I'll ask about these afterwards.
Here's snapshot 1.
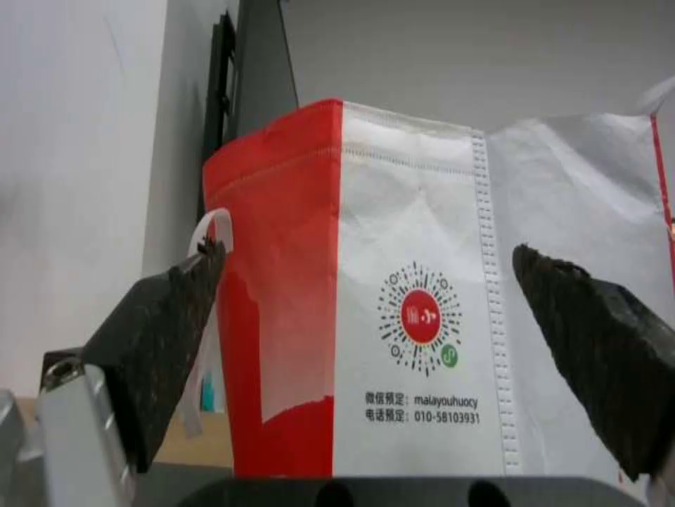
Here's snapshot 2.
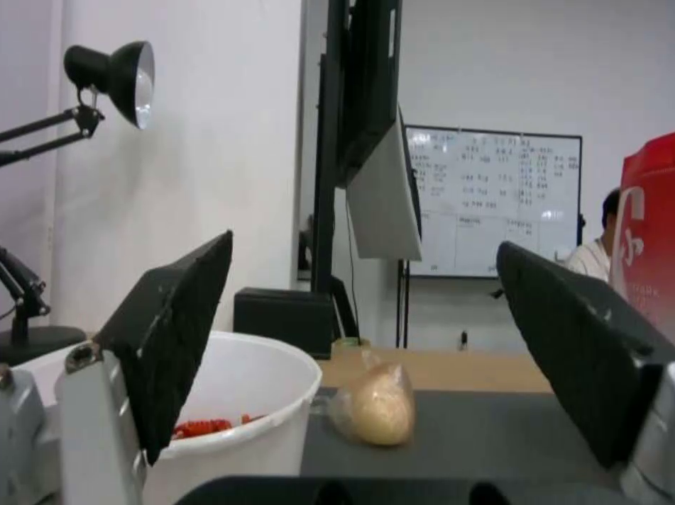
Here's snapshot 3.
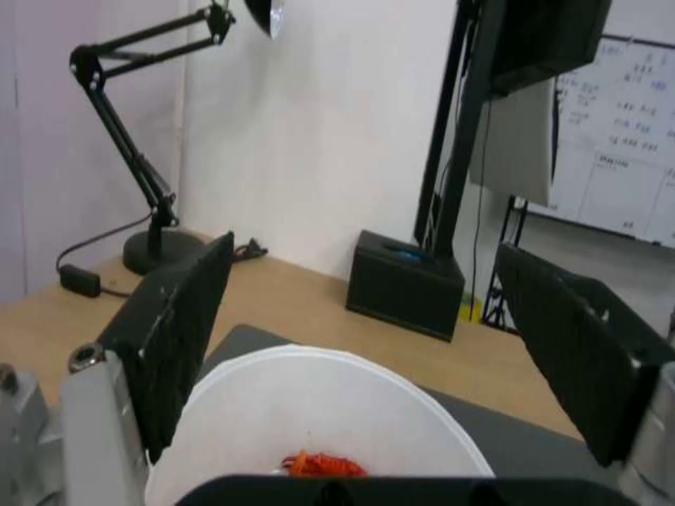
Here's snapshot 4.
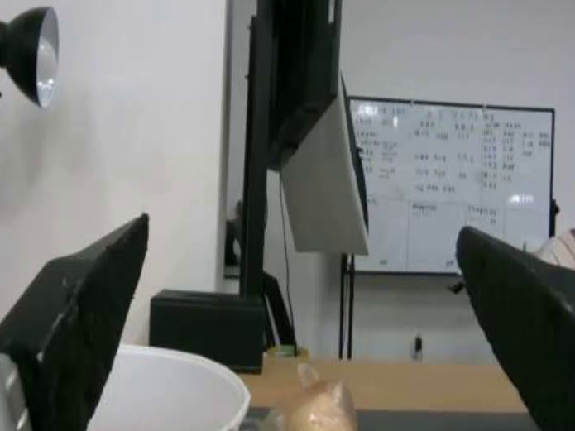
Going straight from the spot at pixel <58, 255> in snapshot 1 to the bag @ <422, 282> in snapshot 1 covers 38.6 inches.
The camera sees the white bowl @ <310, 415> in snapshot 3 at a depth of 13.0 inches.
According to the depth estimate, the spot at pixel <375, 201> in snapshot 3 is 29.4 inches from the camera.
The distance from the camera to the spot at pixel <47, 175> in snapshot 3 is 31.1 inches.
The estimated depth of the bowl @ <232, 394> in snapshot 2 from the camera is 15.8 inches.
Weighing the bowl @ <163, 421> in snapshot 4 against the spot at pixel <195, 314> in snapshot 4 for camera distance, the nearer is the bowl @ <163, 421> in snapshot 4.
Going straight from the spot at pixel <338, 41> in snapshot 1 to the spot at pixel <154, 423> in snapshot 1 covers 86.5 inches.
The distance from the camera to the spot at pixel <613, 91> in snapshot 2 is 117.5 inches.
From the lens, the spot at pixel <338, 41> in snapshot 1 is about 80.4 inches away.
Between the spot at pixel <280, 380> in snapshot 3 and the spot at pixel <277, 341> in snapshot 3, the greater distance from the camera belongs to the spot at pixel <277, 341> in snapshot 3.
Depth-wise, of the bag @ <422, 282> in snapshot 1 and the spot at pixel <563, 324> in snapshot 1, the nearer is the spot at pixel <563, 324> in snapshot 1.
